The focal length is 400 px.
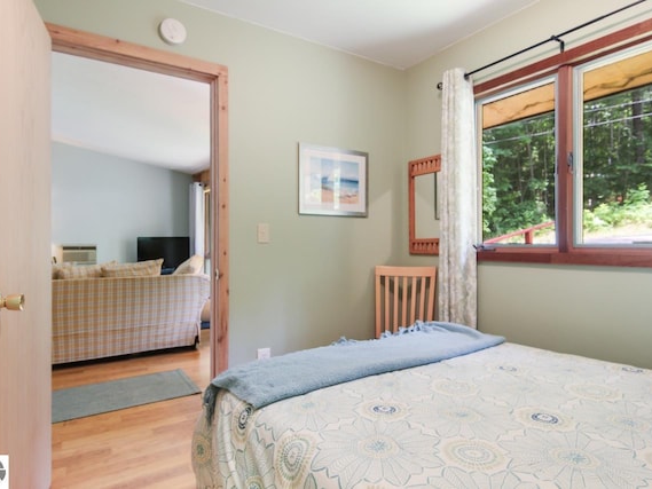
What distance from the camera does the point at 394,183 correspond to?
9.76ft

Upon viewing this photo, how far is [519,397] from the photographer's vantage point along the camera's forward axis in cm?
120

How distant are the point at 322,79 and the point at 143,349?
309 cm

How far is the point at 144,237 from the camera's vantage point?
737 cm

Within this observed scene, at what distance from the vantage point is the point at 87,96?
4323 mm

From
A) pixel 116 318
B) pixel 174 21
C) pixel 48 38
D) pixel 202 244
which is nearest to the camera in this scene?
pixel 48 38

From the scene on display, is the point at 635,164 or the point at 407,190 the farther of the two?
the point at 407,190

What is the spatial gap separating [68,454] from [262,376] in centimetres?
154

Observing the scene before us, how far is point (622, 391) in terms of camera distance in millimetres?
1252

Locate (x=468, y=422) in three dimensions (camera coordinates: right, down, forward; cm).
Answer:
(38, 47, 104)

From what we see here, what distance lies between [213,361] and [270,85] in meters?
1.70

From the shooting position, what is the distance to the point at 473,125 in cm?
243

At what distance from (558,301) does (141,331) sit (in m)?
3.63

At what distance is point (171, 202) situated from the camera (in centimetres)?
774

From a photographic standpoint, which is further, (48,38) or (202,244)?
(202,244)

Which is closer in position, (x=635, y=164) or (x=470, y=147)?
(x=635, y=164)

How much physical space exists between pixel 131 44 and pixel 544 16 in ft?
7.14

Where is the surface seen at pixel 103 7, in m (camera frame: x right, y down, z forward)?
(-1.10, -1.17, 2.00)

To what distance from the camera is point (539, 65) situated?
210cm

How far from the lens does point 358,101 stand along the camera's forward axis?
9.17ft

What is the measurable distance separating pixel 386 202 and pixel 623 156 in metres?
1.46

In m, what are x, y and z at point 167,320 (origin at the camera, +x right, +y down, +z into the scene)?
(-1.61, 0.77, 4.08)

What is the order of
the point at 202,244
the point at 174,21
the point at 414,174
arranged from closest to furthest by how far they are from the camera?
the point at 174,21, the point at 414,174, the point at 202,244
